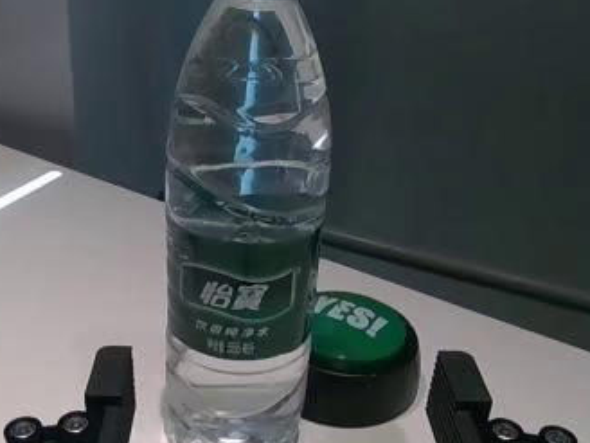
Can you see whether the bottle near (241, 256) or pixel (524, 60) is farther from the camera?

pixel (524, 60)

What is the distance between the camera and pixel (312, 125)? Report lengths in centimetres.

25.8

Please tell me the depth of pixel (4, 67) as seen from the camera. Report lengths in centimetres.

68.1

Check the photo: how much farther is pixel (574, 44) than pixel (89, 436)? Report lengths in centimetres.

70.5

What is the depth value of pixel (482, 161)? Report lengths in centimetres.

94.1

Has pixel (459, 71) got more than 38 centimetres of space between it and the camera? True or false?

true

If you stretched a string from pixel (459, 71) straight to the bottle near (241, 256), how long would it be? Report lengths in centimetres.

70.8

